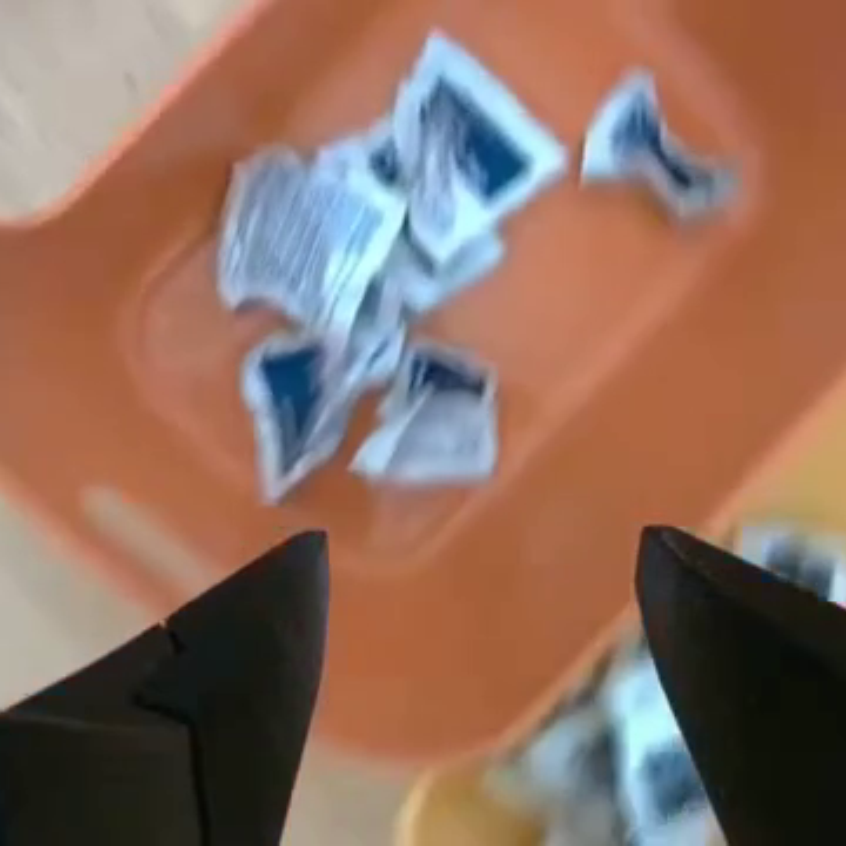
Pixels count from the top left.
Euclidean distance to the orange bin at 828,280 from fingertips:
123 mm
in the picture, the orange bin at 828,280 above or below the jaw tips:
above
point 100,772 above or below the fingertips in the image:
below
